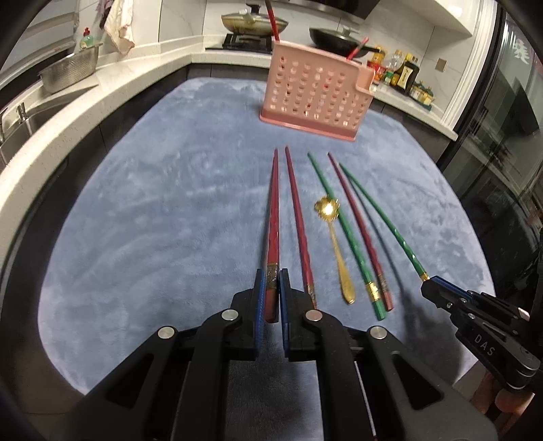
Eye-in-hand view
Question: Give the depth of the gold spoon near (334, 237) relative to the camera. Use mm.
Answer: It's roughly 214 mm from the lens.

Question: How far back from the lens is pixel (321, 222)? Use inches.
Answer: It's about 8.8 in away.

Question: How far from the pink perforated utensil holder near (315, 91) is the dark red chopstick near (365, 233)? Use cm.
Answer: Estimated: 23.5 cm.

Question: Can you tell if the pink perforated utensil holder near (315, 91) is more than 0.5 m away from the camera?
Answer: no

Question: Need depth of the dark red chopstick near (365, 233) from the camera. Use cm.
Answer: That's 22.2 cm.

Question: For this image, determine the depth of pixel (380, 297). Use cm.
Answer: It's roughly 17.8 cm from the lens.

